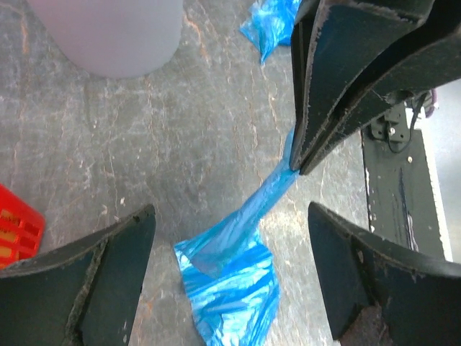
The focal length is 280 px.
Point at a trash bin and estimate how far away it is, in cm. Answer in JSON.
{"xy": [117, 39], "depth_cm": 35.4}
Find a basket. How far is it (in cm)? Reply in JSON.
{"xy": [21, 223], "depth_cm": 28.1}
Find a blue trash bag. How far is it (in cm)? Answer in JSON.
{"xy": [269, 27], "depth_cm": 47.7}
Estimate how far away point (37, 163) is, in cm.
36.9
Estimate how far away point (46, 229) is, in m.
0.34
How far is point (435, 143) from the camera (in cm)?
48.3
